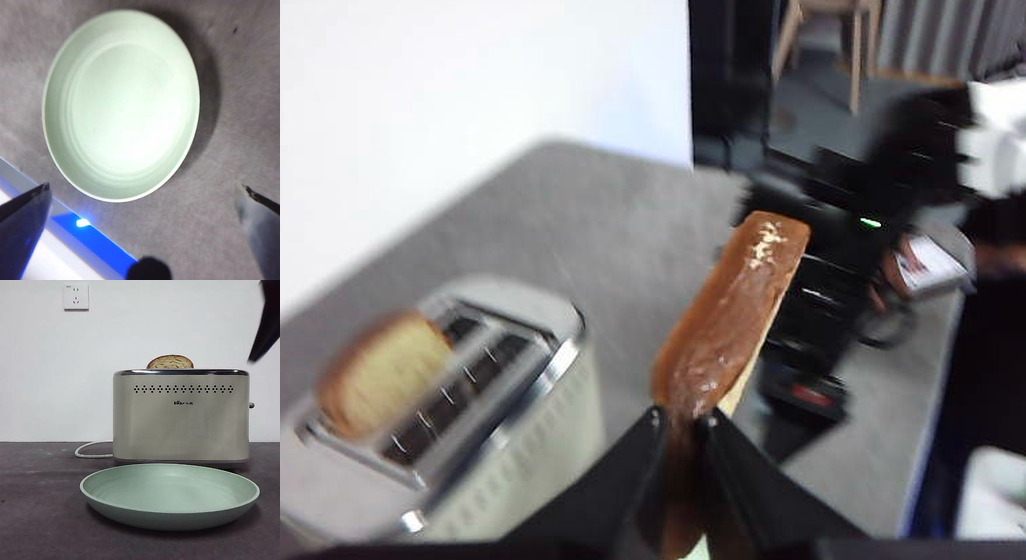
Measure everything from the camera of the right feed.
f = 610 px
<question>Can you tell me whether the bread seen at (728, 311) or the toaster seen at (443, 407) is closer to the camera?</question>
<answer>The bread.</answer>
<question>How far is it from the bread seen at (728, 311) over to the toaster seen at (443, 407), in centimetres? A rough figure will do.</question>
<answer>Approx. 39 cm.</answer>
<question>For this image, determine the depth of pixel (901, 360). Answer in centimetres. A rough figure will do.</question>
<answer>Approx. 71 cm.</answer>
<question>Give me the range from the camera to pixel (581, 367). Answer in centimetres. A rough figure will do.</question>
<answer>Approx. 52 cm.</answer>
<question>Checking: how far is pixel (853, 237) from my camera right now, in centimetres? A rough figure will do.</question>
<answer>Approx. 36 cm.</answer>
